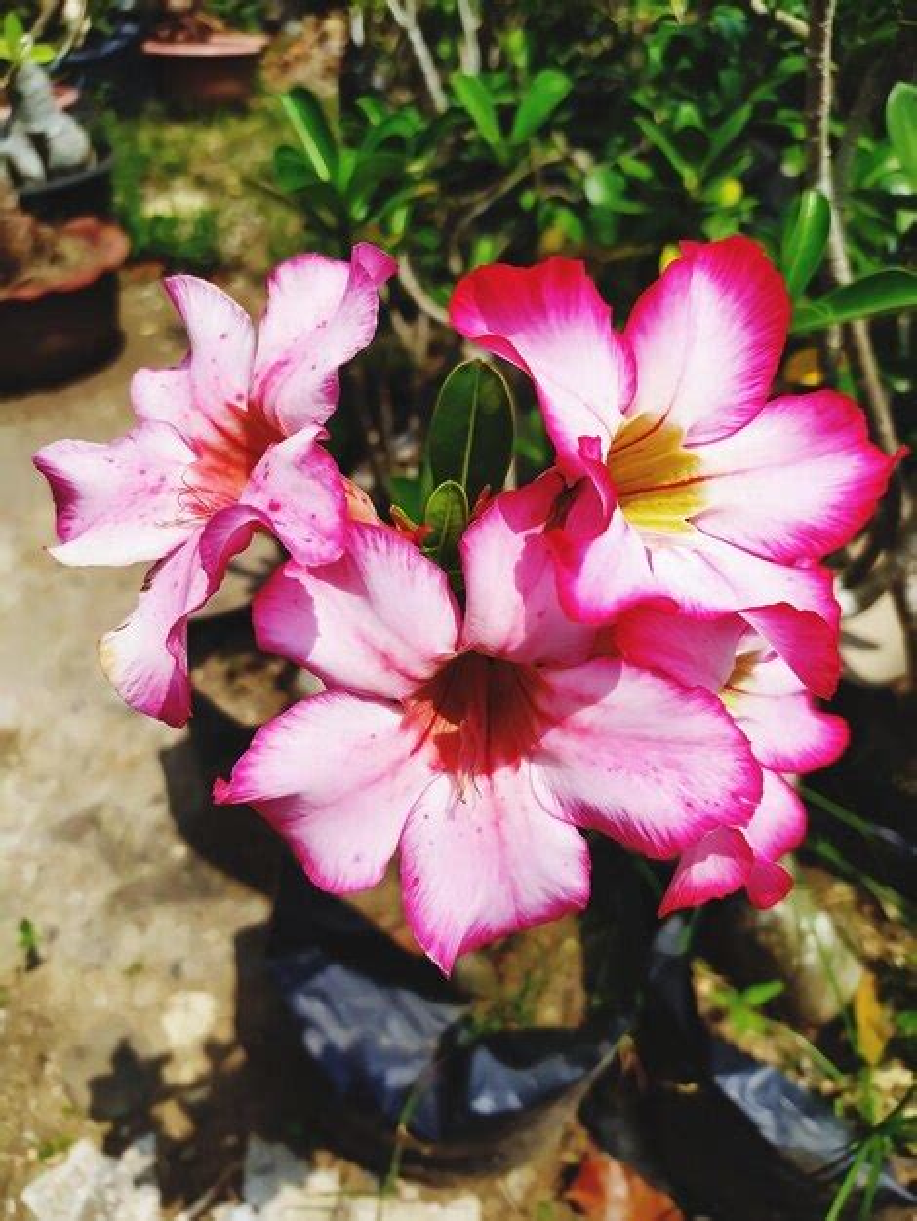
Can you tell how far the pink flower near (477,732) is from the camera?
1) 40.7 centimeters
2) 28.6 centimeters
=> 2)
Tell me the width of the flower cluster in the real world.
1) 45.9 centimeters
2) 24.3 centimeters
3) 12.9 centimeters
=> 3)
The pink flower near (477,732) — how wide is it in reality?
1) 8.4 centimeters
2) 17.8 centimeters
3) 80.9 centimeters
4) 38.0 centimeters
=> 1)
